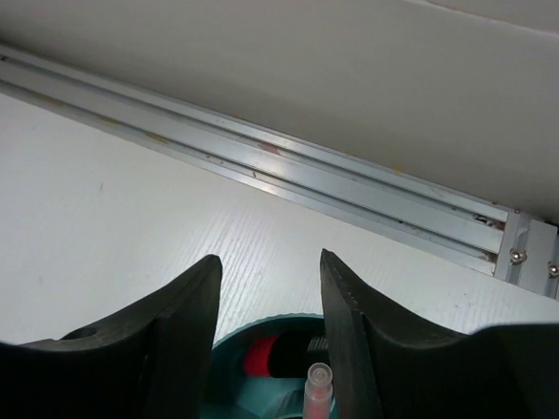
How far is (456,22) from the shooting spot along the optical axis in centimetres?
20.1

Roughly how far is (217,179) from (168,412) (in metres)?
0.26

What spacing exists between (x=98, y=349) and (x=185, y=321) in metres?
0.04

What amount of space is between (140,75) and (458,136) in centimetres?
30.8

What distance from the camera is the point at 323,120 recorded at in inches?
13.15

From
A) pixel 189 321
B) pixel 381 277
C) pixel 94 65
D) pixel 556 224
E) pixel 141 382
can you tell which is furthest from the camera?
pixel 94 65

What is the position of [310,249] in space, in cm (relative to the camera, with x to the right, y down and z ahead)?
(2.5, 3.2, 30.4)

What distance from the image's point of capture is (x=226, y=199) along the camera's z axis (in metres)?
0.33

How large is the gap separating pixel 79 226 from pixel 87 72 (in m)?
0.19

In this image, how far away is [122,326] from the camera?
7.9 centimetres

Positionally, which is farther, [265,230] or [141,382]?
[265,230]

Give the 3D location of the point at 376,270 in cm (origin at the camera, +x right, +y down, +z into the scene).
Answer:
(7.5, 4.8, 29.2)

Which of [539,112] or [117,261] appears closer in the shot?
[539,112]

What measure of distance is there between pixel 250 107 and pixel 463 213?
21.7 cm

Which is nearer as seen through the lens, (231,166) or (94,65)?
(231,166)

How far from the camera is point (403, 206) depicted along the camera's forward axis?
329mm

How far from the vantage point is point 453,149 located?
11.64 inches

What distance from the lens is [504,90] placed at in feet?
0.75

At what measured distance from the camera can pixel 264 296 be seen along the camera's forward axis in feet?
0.96

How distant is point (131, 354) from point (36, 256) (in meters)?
0.32

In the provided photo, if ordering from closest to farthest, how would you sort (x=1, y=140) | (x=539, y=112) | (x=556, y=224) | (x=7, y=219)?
(x=539, y=112) < (x=556, y=224) < (x=7, y=219) < (x=1, y=140)

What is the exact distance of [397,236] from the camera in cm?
32.0

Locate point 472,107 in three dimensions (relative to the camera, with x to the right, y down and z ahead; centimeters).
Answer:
(12.9, -6.9, 25.0)
